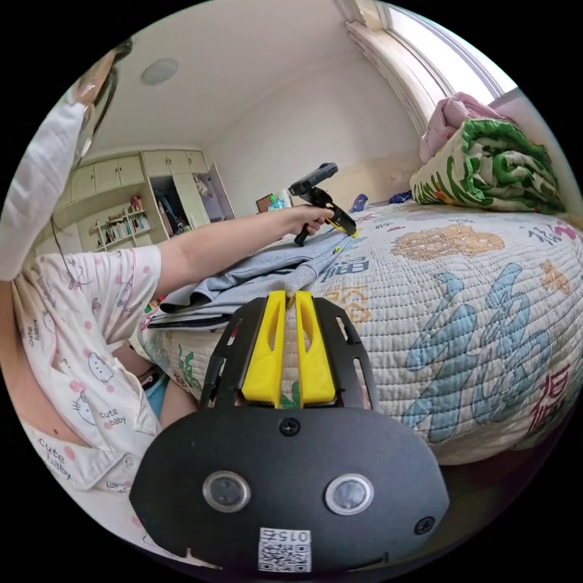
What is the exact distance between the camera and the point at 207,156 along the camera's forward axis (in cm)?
375.0

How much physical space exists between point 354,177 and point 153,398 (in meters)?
4.159

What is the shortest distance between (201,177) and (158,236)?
7.202ft

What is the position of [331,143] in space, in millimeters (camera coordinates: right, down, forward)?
(806, -3115, 2635)

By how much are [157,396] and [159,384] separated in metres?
0.081

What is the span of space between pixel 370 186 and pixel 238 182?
10.937 ft

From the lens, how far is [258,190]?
150.30 inches

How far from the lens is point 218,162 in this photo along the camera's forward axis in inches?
147.31

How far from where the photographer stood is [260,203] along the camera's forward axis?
3.974 m

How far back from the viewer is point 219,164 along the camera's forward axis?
3761mm

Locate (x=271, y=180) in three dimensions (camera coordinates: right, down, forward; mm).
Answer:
(-494, -2767, 3552)

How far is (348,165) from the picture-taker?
2747 mm

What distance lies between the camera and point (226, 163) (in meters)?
3.694

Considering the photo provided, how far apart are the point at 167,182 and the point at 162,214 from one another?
3.460ft

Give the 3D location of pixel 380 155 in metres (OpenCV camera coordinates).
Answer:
(1.714, -2.708, 2.370)

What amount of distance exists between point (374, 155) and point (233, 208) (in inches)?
149.37

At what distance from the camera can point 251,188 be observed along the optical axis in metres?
3.854

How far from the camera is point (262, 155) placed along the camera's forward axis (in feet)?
10.780
